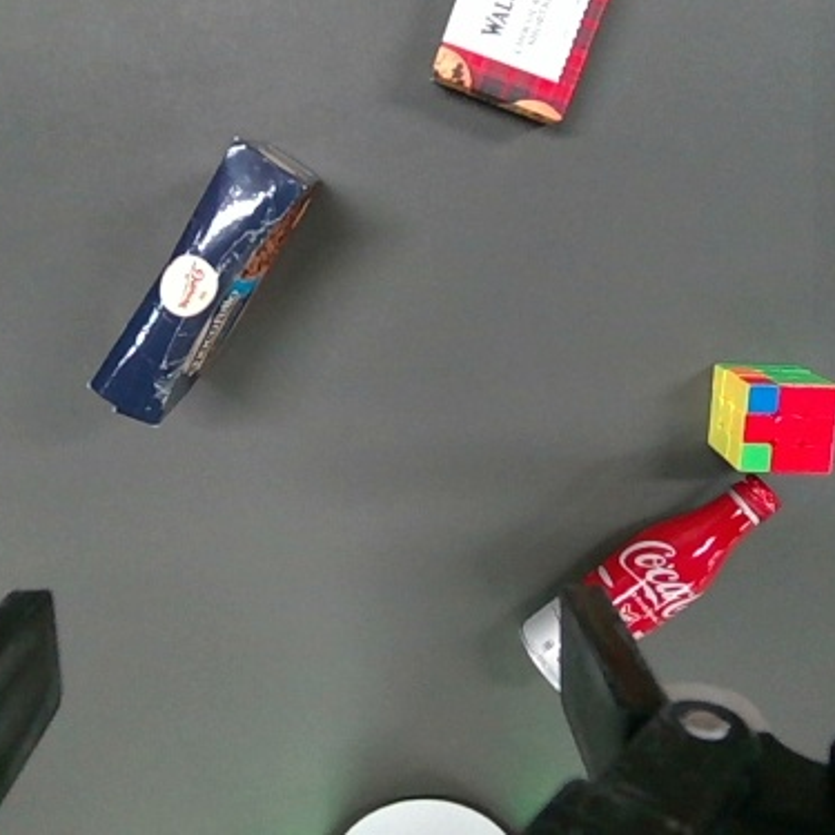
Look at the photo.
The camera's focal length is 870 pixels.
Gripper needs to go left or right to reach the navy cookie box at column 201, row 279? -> For the navy cookie box at column 201, row 279, it's left.
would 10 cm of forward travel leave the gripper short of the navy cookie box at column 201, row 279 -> yes
